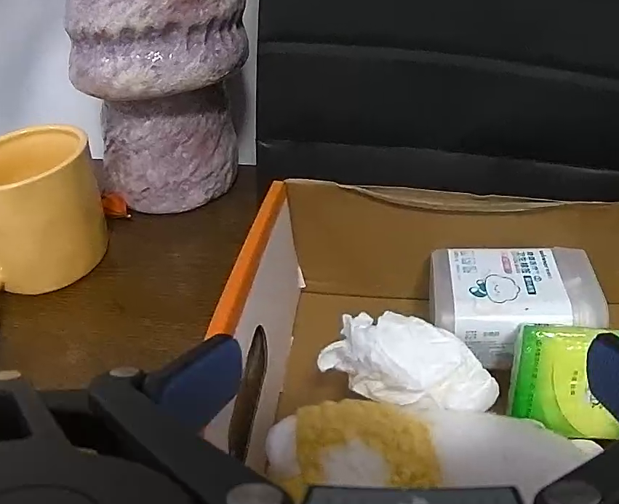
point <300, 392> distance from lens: 0.25 m
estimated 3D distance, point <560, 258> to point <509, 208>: 0.04 m
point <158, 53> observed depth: 0.32 m
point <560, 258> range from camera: 0.26 m
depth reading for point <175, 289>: 0.32 m
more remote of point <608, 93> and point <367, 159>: point <367, 159>
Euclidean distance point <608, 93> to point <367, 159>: 0.16 m
